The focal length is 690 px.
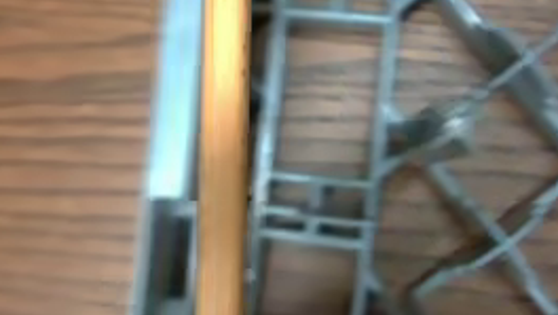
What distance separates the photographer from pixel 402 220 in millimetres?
234

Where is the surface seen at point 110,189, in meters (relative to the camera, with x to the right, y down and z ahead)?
(-0.062, 0.012, 0.246)

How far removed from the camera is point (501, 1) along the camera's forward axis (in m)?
0.235

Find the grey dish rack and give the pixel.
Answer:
(535,47)

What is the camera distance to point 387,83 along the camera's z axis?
226 millimetres

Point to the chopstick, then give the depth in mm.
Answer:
(225, 113), 96 mm

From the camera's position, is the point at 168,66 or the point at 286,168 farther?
the point at 286,168

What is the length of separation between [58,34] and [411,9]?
0.127 m

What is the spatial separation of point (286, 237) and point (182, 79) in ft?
0.315

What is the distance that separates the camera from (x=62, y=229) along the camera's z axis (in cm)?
24.7

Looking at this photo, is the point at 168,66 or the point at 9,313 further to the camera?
the point at 9,313

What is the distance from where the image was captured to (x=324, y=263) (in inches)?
9.29

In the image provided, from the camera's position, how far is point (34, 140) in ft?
0.818

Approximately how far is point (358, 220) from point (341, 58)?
0.184 feet

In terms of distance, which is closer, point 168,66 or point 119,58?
point 168,66

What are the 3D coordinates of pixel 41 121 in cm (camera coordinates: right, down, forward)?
(-8.9, -1.3, 24.9)

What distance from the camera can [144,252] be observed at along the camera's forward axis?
5.47 inches

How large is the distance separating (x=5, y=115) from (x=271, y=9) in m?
0.108

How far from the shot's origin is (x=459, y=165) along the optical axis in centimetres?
23.3
